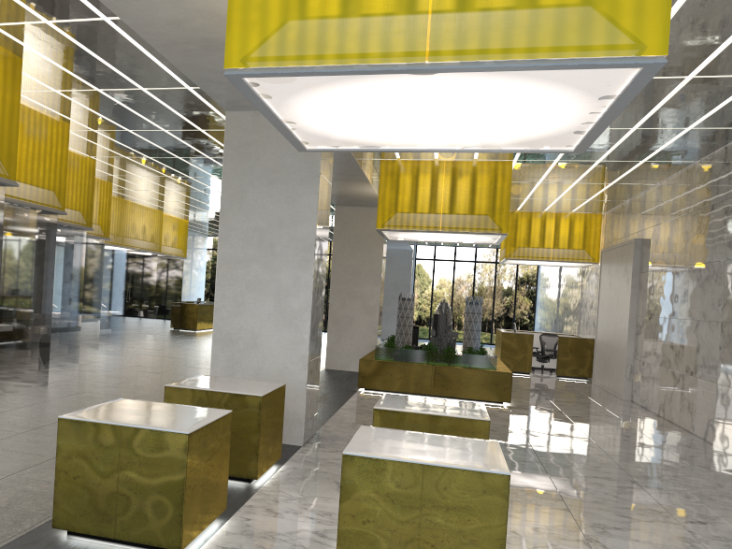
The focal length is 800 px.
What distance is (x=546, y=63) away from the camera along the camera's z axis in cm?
607

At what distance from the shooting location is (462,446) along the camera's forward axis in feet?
24.8

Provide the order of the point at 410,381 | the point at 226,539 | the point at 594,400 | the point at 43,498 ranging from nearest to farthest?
the point at 226,539 → the point at 43,498 → the point at 410,381 → the point at 594,400

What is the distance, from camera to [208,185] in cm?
2686

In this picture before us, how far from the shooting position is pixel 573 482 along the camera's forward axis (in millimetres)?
12324

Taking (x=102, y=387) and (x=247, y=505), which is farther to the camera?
(x=102, y=387)

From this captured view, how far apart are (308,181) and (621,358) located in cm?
1544

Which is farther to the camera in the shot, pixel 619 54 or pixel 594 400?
pixel 594 400

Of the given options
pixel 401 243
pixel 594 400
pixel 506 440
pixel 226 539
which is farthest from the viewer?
pixel 401 243

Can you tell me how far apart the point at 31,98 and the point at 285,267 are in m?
6.32

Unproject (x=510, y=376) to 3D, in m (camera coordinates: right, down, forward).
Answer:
(3.37, 2.49, 20.69)

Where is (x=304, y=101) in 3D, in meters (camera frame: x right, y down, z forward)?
(-0.55, -1.54, 7.25)

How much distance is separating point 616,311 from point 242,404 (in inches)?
750

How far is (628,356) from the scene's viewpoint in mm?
24769

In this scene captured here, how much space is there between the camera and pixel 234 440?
9804mm

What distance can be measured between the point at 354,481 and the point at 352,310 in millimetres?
19995

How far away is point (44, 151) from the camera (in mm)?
15813

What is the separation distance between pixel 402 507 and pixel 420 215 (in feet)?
47.4

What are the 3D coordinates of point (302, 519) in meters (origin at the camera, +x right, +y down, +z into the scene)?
(-0.68, 2.64, 8.63)

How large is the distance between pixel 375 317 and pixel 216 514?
740 inches

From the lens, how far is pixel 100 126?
677 inches

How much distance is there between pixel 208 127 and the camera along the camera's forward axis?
1713 cm

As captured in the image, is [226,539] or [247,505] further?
[247,505]
